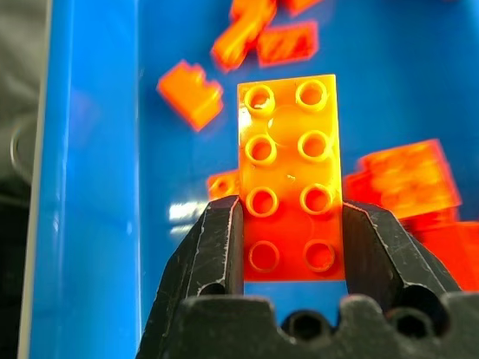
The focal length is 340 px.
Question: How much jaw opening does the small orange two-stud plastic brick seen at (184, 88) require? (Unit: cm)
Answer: 2.4 cm

